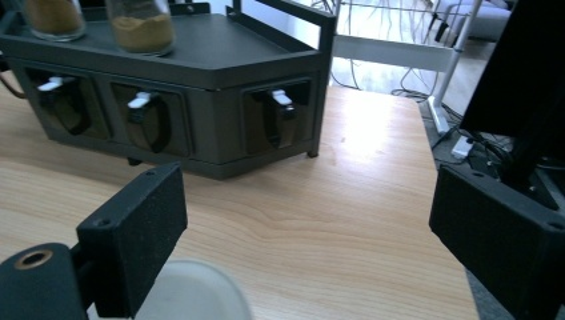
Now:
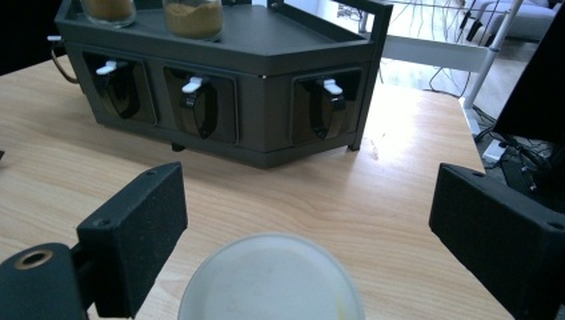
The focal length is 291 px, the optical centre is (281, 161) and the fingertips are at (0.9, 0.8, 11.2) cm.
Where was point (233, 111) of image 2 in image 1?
[185, 124]
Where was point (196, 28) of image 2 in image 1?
[144, 42]
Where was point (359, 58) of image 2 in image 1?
[308, 68]
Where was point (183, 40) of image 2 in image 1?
[128, 55]
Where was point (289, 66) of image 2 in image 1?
[237, 78]
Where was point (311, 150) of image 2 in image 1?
[268, 159]
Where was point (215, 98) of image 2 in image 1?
[166, 111]
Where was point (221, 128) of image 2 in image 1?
[174, 142]
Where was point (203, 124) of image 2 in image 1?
[157, 138]
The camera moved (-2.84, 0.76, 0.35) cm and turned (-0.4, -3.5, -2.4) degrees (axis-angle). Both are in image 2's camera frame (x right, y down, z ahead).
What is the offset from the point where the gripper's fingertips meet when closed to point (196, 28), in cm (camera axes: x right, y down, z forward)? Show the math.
In image 1: (144, 42)
Lens distortion: small
Without the rotation = (144, 42) rotated by (0.4, 3.5, 2.4) degrees = (170, 38)
Shift in x = 170 - 196 = -26 px
Pixels from centre = 170 - 281 = -111 px
Depth = (focal length * move right - pixels from centre * move ahead) / shift = (291 * (-2.84) - (-111) * 0.35) / (-26) = (-826.44 - (-38.85)) / (-26) = -787.59 / (-26) = 30.3 cm
Right of the camera = (x - centre x) * depth / focal length = (196 - 281) * 30.3 / 291 = -8.9 cm
Down from the camera = (y - centre y) * depth / focal length = (28 - 161) * 30.3 / 291 = -13.8 cm
Offset = (right, down, depth) - fingertips = (-8.9, -13.8, 30.3) - (0.9, 0.8, 11.2) = (-9.8, -14.6, 19.1) cm
Would the fingertips close on that exact spot? no
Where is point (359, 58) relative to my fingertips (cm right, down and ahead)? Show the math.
In image 1: (308, 68)
Lens distortion: small
Without the rotation = (308, 68) rotated by (0.4, 3.5, 2.4) degrees = (330, 67)
Shift in x = 330 - 359 = -29 px
Pixels from centre = 330 - 281 = 49 px
Depth = (focal length * move right - pixels from centre * move ahead) / shift = (291 * (-2.84) - 49 * 0.35) / (-29) = (-826.44 - 17.15) / (-29) = -843.59 / (-29) = 29.1 cm
Right of the camera = (x - centre x) * depth / focal length = (359 - 281) * 29.1 / 291 = 7.8 cm
Down from the camera = (y - centre y) * depth / focal length = (58 - 161) * 29.1 / 291 = -10.3 cm
Offset = (right, down, depth) - fingertips = (7.8, -10.3, 29.1) - (0.9, 0.8, 11.2) = (6.9, -11.1, 17.9) cm
Would the fingertips close on that exact spot? no
